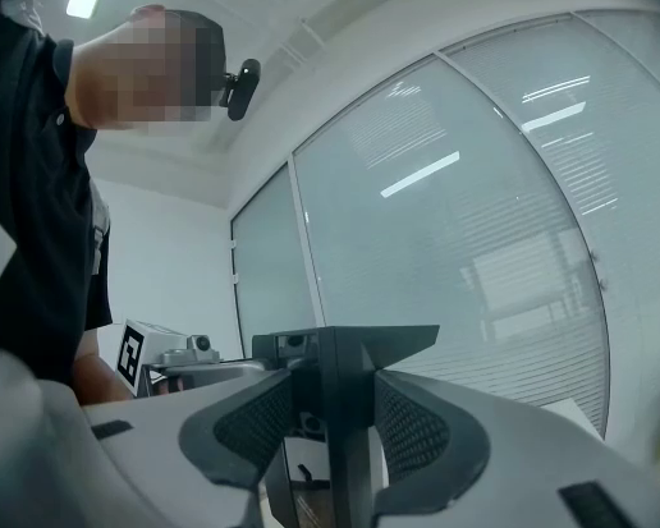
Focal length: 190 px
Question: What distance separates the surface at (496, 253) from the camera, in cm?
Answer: Roughly 51.9 centimetres.

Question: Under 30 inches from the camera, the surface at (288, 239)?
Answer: No.

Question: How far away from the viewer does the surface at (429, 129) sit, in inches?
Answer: Roughly 27.2 inches.

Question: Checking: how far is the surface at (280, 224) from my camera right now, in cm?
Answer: Roughly 123.7 centimetres.

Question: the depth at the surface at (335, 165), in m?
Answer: Roughly 0.995 metres.

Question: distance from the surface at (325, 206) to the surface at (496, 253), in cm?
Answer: Roughly 79.5 centimetres.

